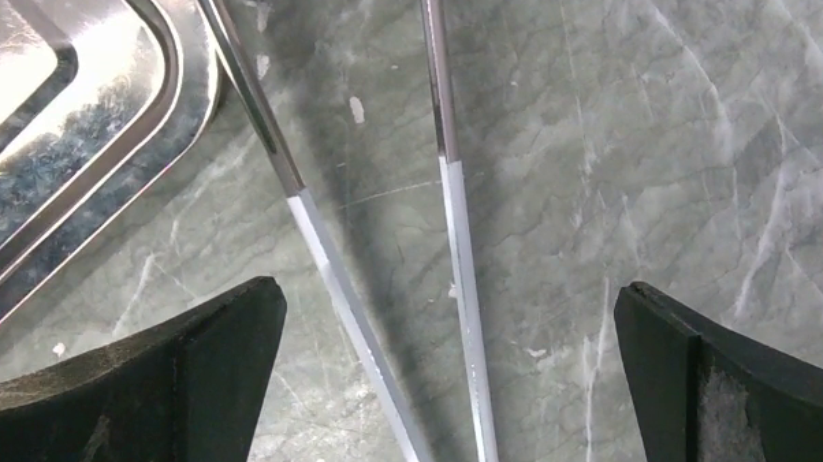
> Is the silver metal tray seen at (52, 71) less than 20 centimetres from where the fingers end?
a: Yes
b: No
a: Yes
